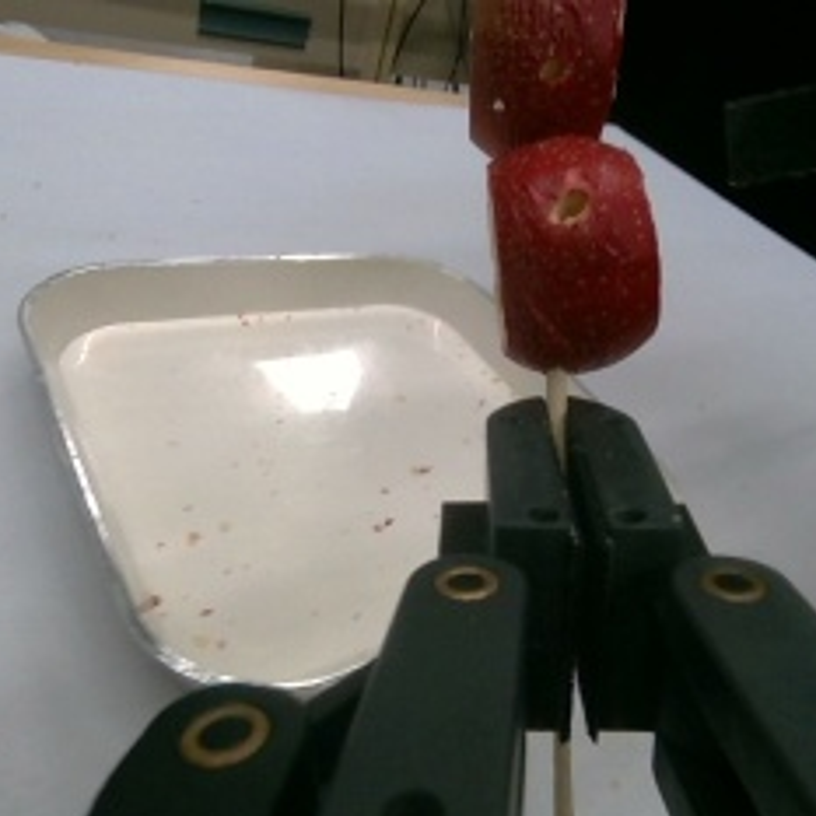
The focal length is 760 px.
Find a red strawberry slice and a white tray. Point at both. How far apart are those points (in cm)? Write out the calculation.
Red strawberry slice: at (565, 190), depth ≈ 8.9 cm
White tray: at (278, 386), depth ≈ 22.7 cm
Offset across the image ≈ 7.2 cm
Depth offset = 22.7 - 8.9 = 13.8 cm
Distance = √(offset across the image² + depth offset²) = √(7.2² + 13.8²) = 15.6 cm
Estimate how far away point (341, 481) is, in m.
0.204
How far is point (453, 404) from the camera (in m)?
0.248
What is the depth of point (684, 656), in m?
0.067
